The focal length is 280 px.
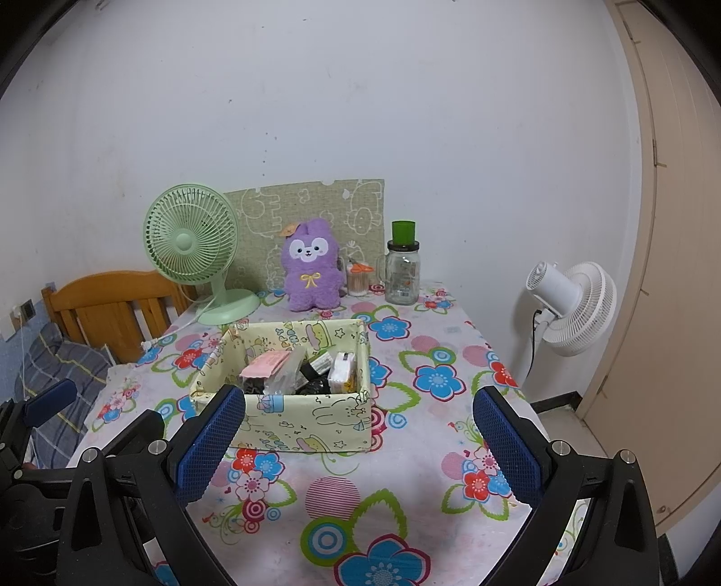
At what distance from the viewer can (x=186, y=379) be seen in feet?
1.35

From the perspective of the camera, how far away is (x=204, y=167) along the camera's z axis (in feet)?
1.93

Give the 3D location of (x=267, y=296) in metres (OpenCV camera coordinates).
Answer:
(-0.241, -0.032, 0.715)

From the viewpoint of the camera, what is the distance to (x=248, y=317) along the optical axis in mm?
617

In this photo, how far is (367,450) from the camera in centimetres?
29.2

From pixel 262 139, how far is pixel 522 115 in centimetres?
72.1

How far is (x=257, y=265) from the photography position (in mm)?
723

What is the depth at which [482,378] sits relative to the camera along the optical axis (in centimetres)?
40.0

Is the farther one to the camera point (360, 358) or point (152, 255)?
point (152, 255)

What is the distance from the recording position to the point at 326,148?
23.57 inches

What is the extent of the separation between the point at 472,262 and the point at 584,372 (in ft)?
3.07

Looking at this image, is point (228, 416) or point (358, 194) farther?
point (358, 194)

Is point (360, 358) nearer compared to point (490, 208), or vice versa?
point (360, 358)

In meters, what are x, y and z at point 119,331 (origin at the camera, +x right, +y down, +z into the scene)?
(-0.883, 0.085, 0.743)

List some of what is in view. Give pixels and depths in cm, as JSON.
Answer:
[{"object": "purple plush bunny", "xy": [312, 268], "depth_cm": 61.1}, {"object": "green desk fan", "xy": [194, 244], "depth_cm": 46.4}, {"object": "green cap", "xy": [403, 232], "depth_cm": 57.5}, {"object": "pale yellow cartoon-print box", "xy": [316, 419], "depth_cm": 26.0}, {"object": "white floor fan", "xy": [572, 307], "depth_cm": 59.4}]

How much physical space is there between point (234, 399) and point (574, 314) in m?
0.80

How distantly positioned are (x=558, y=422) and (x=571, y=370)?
11.54 inches

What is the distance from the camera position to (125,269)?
67.9cm
